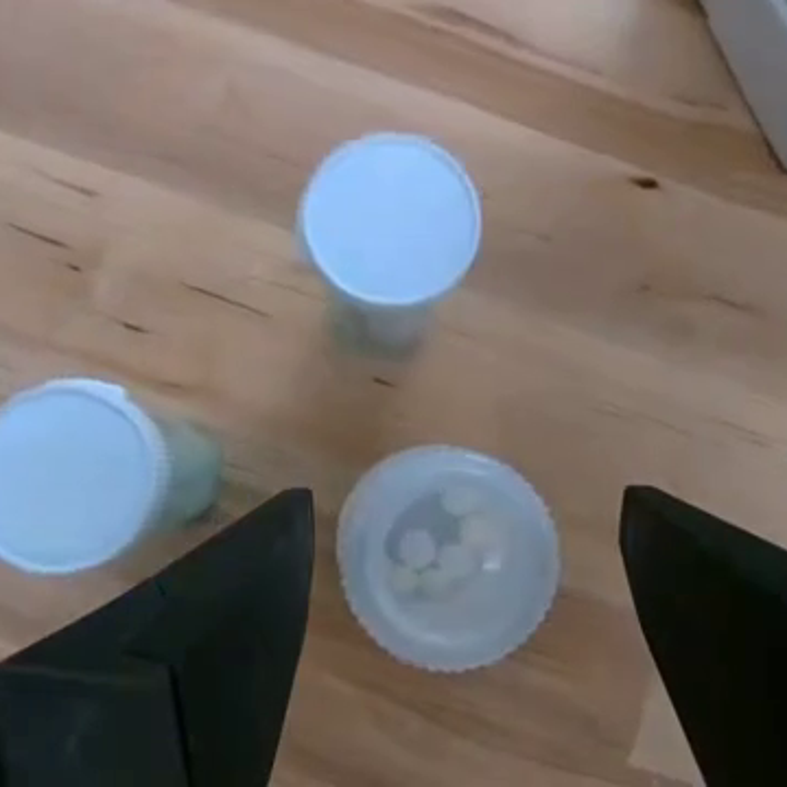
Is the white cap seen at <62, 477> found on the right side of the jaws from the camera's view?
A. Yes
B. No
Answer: B.
